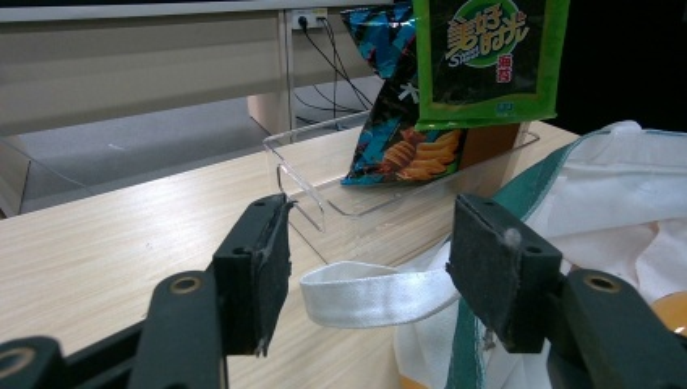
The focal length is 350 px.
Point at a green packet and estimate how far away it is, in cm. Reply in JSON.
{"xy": [490, 41], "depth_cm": 27.8}
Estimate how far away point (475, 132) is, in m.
0.372
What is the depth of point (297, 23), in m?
1.488
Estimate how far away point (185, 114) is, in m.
2.153
